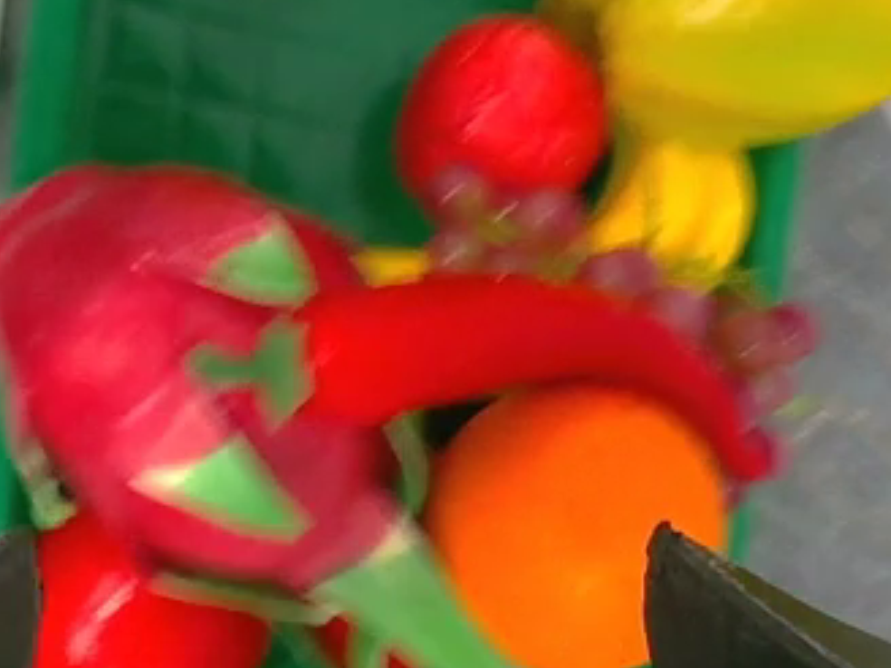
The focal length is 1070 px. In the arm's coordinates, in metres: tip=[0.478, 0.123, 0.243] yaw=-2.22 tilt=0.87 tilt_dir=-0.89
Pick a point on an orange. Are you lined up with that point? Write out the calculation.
Orange: pixel (555, 490)
Where the gripper would land if it went straight down: (235, 500)
Gap right in the picture ≈ 0.075 m
Gap up in the picture ≈ 0.000 m
Picture right, in the arm's axes = (cos(yaw), sin(yaw)) = (cos(-2.22), sin(-2.22)) = (-0.605, -0.797)
Picture up, in the arm's axes = (-sin(yaw), cos(yaw)) = (0.797, -0.605)
Move = gap right × picture right + gap up × picture up = 0.075 × (-0.605, -0.797) + 0.000 × (0.797, -0.605) = (-0.045, -0.060) m
Goal = tip + move = (0.478, 0.123) + (-0.045, -0.060) = (0.433, 0.063) m
Distance to move = √((-0.045)² + (-0.060)²) = 0.075 m
Lined up (within 0.02 m)? 0.075 ≥ 0.02, so no
